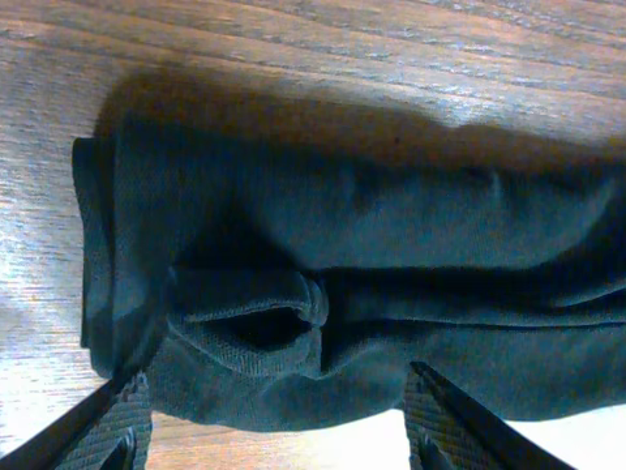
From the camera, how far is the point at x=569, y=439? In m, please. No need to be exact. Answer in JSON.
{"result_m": 0.29}
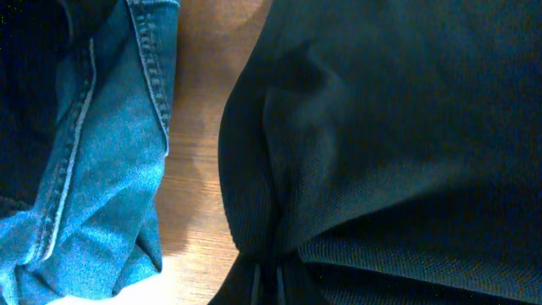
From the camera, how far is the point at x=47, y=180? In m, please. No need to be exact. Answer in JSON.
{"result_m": 0.16}
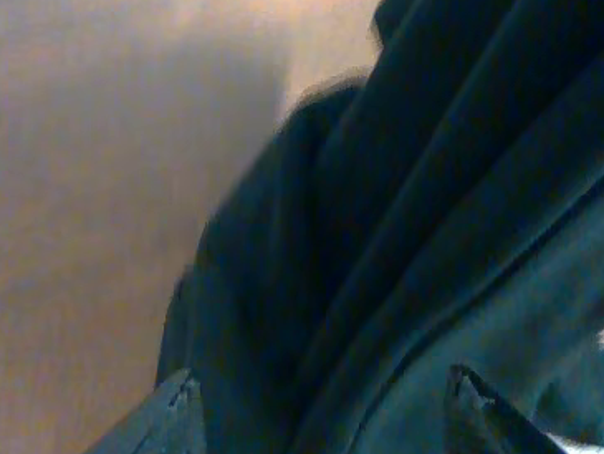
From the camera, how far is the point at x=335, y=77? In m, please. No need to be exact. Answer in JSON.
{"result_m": 0.35}
